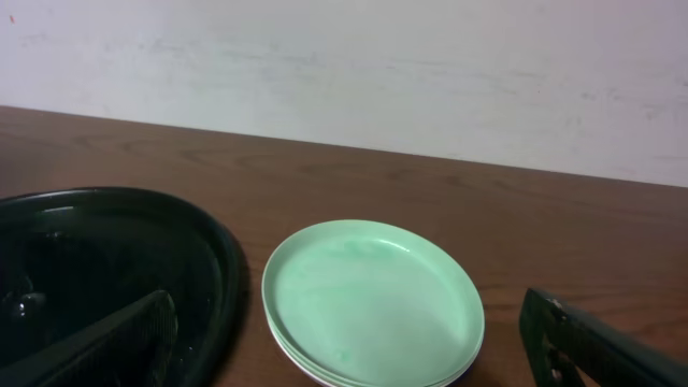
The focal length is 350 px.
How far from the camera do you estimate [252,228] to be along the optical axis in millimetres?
401

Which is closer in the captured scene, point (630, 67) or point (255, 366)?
point (255, 366)

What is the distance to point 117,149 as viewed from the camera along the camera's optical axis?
21.95 inches

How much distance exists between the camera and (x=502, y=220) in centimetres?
44.8

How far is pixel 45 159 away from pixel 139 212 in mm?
243

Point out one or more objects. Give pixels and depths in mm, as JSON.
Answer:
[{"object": "pale wall", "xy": [355, 65], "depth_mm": 551}]

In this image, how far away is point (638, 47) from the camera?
0.485m

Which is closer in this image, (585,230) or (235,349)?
(235,349)

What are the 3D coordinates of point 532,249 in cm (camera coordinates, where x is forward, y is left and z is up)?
(40.0, -22.1, -6.7)

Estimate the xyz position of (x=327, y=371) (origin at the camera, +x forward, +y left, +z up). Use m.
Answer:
(0.237, 0.009, -0.122)

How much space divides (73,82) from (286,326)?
65.6cm

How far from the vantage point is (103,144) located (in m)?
0.570

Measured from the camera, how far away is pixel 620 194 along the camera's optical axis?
536 mm

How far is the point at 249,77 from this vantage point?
1.914 ft

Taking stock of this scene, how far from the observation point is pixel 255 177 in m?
0.505

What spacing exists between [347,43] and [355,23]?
3.1cm

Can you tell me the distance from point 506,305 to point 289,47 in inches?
18.41

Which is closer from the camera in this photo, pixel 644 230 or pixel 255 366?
pixel 255 366
